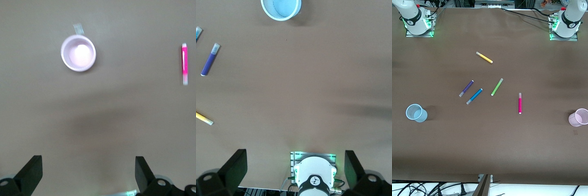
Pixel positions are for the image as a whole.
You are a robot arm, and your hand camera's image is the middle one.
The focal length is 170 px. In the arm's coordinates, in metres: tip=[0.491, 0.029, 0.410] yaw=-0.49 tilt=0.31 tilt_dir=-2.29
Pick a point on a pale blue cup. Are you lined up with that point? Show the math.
Pale blue cup: pixel (280, 3)
Going straight down, the gripper lands at: (313, 59)
Offset right in the picture ≈ -0.092 m
Offset up in the picture ≈ 0.162 m
Picture right, in the arm's axes = (cos(yaw), sin(yaw)) = (cos(-0.49), sin(-0.49)) = (0.882, -0.471)
Picture up, in the arm's axes = (-sin(yaw), cos(yaw)) = (0.471, 0.882)
Move = offset right * picture right + offset up * picture up = -0.092 * (0.882, -0.471) + 0.162 * (0.471, 0.882) = (-0.005, 0.186) m
Target = tip + move = (0.491, 0.029) + (-0.005, 0.186) = (0.486, 0.215) m
Length of the move = sqrt((-0.005)^2 + 0.186^2) = 0.186 m
Lined up (within 0.02 m)? 0.186 >= 0.02, so no
